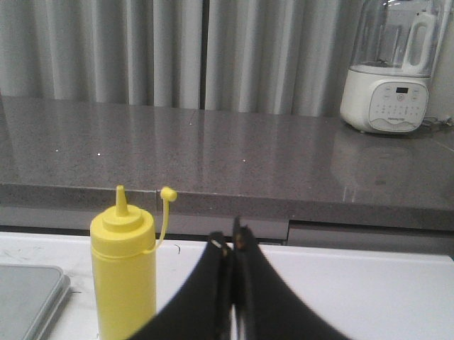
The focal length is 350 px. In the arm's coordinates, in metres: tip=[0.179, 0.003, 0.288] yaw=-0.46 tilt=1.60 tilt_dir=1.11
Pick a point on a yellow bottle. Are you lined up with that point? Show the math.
Yellow bottle: at (122, 231)
Going straight down, the gripper lands: below the image
Offset right in the image ≈ -0.101 m
Offset up in the image ≈ 0.193 m
Image right, in the arm's axes = (cos(yaw), sin(yaw)) = (cos(-0.46), sin(-0.46)) = (0.896, -0.444)
Image up, in the arm's axes = (-sin(yaw), cos(yaw)) = (0.444, 0.896)
Move = offset right · image right + offset up · image up = -0.101 · (0.896, -0.444) + 0.193 · (0.444, 0.896) = (-0.005, 0.218) m
Target = tip + move = (0.179, 0.003) + (-0.005, 0.218) = (0.174, 0.221) m
Distance to move = √((-0.005)² + 0.218²) = 0.218 m
Lined up (within 0.02 m)? 0.218 ≥ 0.02, so no
